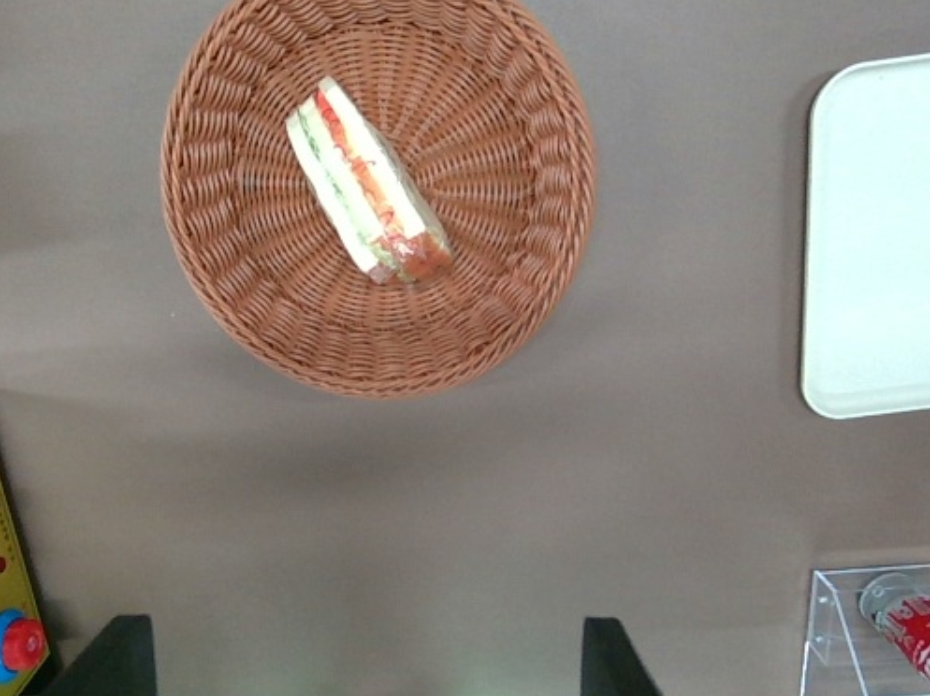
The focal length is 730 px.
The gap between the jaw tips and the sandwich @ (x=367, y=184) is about 33.2cm.
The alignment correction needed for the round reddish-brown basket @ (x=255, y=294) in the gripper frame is 11.4cm to the left and 6.3cm up.
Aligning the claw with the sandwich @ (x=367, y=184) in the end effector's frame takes 2.3cm to the left and 13.2cm up.
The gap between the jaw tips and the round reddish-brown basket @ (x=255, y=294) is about 41.5cm.
